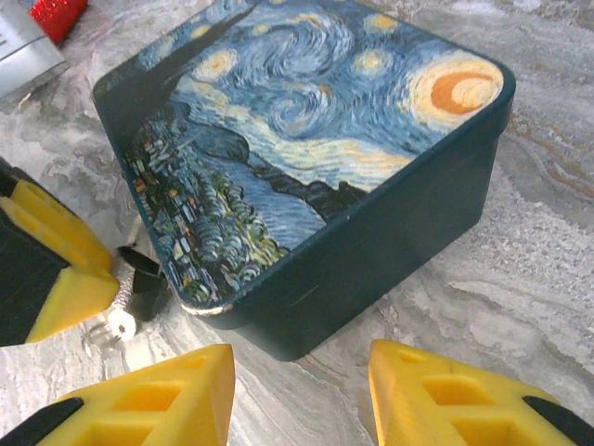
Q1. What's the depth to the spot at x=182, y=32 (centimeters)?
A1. 20.0 cm.

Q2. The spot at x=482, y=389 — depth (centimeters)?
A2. 6.7 cm.

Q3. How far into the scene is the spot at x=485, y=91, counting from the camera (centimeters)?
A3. 11.3 cm.

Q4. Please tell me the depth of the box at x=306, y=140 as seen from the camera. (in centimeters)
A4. 12.6 cm.

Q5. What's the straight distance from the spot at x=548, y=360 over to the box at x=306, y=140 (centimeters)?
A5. 12.1 cm.

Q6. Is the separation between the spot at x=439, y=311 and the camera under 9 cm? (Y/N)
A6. N.

